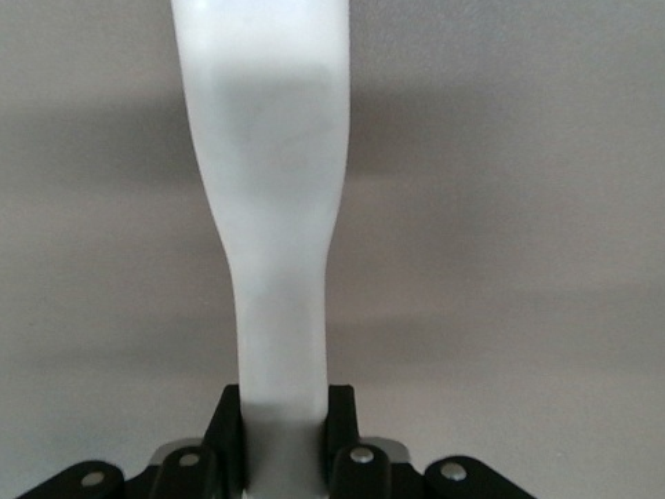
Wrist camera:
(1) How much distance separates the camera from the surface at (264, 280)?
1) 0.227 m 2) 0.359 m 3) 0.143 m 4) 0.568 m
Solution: 3
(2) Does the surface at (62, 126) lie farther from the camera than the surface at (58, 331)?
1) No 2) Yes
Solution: 1
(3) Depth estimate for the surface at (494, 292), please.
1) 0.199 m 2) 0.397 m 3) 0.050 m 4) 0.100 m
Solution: 1
